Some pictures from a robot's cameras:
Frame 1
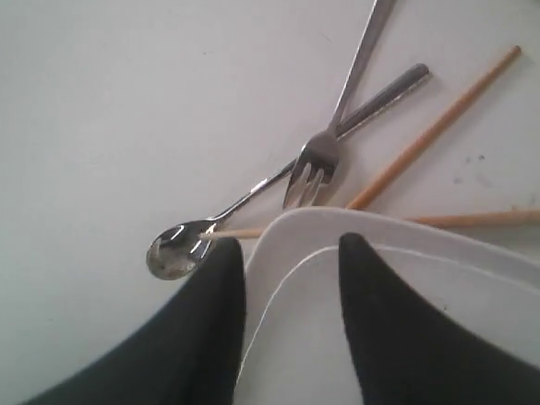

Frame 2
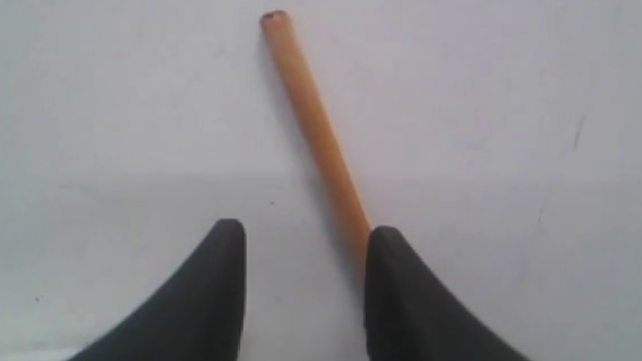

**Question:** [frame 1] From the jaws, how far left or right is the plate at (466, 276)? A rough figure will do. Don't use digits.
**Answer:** right: eleven centimetres

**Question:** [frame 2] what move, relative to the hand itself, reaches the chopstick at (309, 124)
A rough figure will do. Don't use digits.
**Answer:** right: zero centimetres, up: three centimetres and forward: three centimetres

